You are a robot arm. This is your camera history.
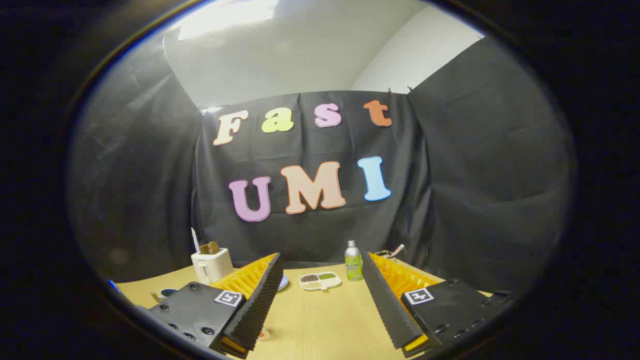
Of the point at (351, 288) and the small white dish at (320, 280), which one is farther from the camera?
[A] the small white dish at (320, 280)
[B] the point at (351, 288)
[A]
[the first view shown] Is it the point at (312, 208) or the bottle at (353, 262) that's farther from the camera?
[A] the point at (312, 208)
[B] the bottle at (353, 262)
[A]
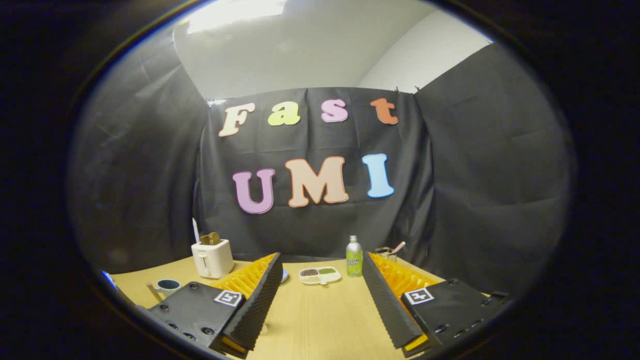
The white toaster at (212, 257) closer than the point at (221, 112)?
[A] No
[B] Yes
[B]
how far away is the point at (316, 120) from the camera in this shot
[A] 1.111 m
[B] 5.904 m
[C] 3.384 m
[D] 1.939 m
[A]
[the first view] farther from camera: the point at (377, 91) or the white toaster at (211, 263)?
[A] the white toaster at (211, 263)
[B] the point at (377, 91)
[B]
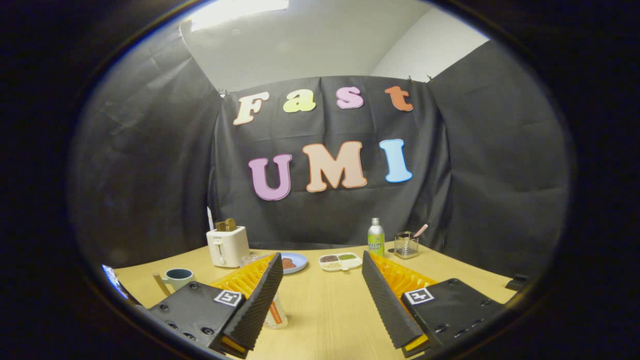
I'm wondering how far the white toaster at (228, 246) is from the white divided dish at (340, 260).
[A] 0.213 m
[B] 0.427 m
[B]
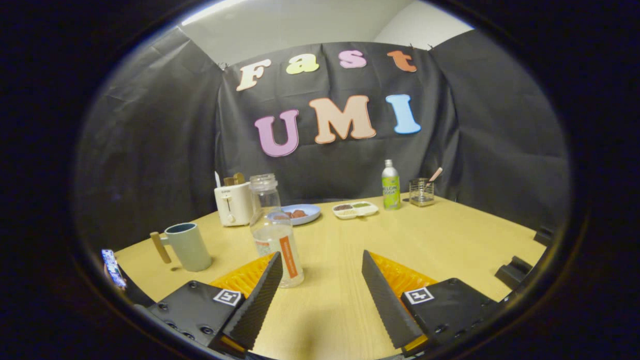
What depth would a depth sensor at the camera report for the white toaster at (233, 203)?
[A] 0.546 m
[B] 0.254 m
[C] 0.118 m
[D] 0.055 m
[A]
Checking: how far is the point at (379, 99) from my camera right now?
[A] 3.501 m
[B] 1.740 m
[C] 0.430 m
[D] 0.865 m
[D]
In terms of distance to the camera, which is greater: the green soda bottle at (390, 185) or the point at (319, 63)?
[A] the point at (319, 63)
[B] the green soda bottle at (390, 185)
[A]
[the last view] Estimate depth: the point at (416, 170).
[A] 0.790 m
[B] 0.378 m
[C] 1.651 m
[A]
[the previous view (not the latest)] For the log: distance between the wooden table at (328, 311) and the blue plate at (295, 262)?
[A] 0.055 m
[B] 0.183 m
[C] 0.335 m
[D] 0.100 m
[C]
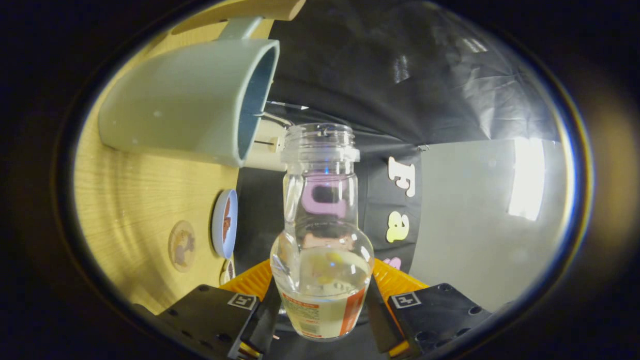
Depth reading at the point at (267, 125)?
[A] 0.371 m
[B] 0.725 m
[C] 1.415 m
[A]
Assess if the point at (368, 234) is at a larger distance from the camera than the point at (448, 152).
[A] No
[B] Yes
[A]
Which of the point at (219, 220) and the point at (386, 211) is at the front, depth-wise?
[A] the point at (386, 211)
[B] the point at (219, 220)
[B]
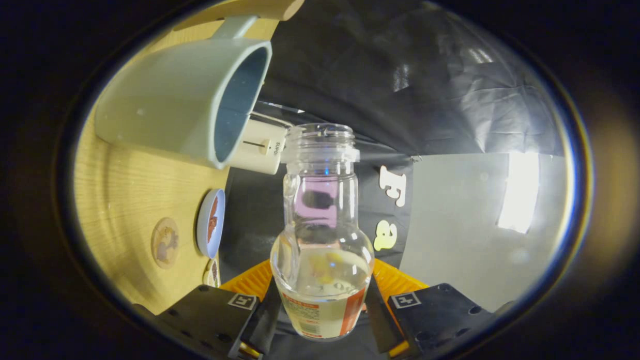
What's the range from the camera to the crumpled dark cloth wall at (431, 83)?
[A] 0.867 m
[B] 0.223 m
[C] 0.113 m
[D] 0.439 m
[D]
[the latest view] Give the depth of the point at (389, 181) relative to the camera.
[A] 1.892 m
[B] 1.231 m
[B]
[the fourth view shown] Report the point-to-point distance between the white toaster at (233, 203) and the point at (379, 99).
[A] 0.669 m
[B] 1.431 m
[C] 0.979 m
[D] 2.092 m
[C]
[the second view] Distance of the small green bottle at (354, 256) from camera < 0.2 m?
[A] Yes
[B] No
[B]
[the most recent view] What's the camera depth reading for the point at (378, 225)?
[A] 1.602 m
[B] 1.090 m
[B]
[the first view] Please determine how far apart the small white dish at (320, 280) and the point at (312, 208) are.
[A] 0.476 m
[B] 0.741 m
[A]
